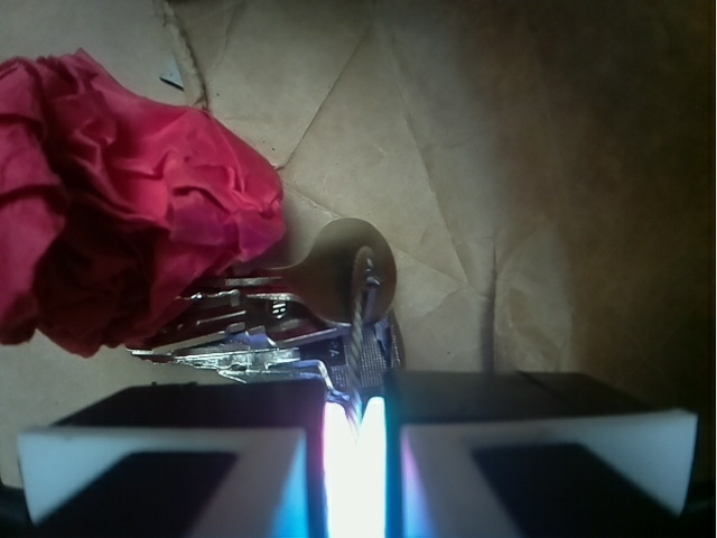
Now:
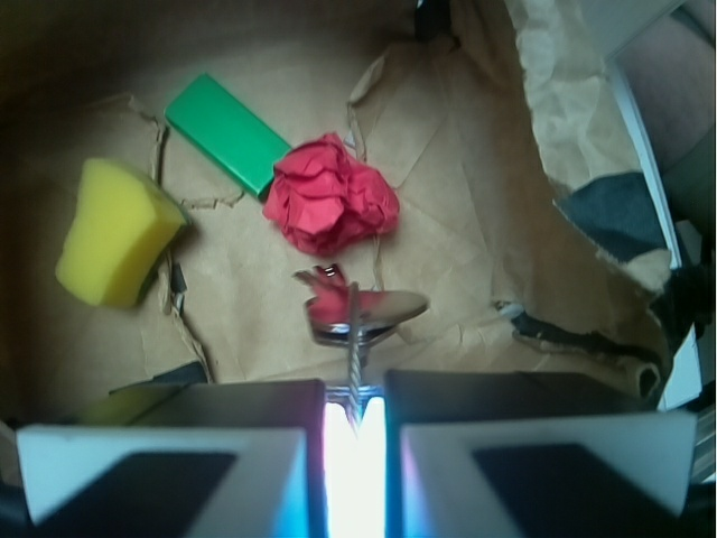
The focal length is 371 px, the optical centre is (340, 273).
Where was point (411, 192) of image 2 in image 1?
[310, 175]
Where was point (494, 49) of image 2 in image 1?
out of view
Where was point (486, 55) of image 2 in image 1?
out of view
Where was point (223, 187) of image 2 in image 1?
out of view
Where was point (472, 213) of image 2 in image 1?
[433, 212]
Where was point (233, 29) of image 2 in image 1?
out of view
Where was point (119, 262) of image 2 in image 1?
out of view
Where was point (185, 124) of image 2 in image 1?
out of view
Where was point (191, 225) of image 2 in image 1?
out of view
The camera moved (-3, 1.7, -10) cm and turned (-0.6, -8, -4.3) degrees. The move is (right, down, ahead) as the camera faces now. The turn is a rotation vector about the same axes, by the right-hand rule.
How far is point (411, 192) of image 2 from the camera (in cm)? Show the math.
Same point in image 1: (310, 175)
Lens distortion: small
Without the rotation = (310, 175) rotated by (0.6, 8, 4.3) degrees = (369, 171)
Parallax in x = 369 - 411 = -42 px
Pixels from centre = 369 - 340 = 29 px
Depth = (focal length * move right - pixels from centre * move ahead) / parallax = (371 * (-3) - 29 * (-10)) / (-42) = (-1113 - (-290)) / (-42) = -823 / (-42) = 19.6 cm
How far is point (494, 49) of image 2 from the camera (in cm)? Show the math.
Same point in image 1: out of view, so can't triangulate
Depth by eye ~ 15.3 cm
